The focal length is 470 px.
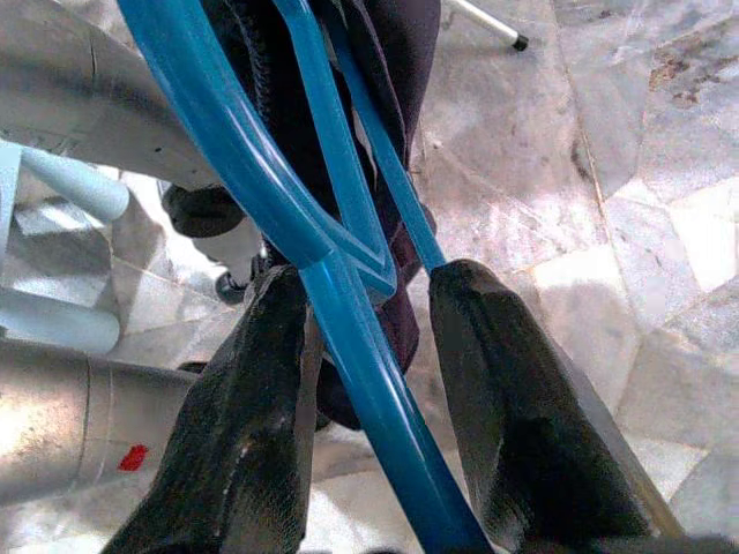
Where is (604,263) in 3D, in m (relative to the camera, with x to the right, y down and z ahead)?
(0.411, -0.016, 0.815)

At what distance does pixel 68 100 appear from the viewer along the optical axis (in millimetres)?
296

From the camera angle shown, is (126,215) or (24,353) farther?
(126,215)

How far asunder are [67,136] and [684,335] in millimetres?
884

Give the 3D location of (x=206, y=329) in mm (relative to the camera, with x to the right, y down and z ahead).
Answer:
(-287, 99, 821)

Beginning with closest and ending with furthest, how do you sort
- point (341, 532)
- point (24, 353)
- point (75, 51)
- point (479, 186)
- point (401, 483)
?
point (401, 483), point (24, 353), point (75, 51), point (341, 532), point (479, 186)

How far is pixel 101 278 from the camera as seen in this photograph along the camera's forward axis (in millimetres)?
866

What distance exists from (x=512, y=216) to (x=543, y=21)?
447 mm

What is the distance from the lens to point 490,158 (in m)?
0.88

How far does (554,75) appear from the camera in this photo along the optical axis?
3.032 feet

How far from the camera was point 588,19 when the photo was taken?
3.143 ft

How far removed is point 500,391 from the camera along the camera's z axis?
6.1 cm

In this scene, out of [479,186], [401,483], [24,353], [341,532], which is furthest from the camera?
[479,186]

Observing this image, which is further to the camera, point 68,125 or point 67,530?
point 67,530

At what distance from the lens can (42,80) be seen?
0.28 metres

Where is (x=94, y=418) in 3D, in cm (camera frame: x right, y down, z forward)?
(-15.8, 8.4, 26.8)

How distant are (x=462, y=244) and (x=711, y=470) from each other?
1.704ft

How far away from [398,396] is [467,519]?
19 millimetres

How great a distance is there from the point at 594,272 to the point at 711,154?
33.1 cm

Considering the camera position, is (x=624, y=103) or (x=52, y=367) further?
(x=624, y=103)

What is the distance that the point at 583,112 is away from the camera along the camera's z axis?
89.7cm

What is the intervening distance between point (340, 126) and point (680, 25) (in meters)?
1.13

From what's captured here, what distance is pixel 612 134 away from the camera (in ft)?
2.89
